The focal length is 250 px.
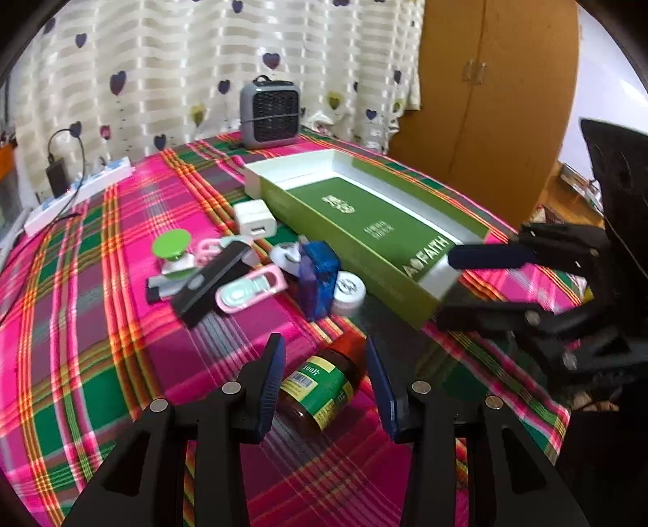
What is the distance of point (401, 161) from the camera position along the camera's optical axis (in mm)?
1038

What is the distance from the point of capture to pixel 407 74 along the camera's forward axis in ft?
2.44

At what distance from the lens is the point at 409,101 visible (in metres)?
0.84

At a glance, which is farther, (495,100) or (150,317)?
(495,100)

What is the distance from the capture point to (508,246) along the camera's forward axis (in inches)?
4.85

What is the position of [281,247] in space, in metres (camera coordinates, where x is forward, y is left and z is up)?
(0.183, 0.031, 0.021)

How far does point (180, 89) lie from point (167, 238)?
1.980 ft

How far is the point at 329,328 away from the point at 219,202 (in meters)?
0.20

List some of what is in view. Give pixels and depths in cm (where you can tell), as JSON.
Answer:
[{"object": "wooden wardrobe", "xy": [486, 81]}, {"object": "box", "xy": [308, 211], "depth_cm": 20.0}, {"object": "brown bottle", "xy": [324, 385], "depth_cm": 10.3}]

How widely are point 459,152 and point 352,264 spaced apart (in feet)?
3.17

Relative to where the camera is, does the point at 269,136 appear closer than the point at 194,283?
No

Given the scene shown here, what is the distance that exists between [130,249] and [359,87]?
3.184 feet

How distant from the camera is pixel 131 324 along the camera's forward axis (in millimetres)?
141

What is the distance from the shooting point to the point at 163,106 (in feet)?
1.42

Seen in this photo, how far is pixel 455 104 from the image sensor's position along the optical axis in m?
0.72

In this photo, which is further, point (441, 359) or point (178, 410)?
point (441, 359)

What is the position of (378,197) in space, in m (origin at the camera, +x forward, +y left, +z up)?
(0.299, -0.070, 0.099)

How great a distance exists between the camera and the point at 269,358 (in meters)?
0.10
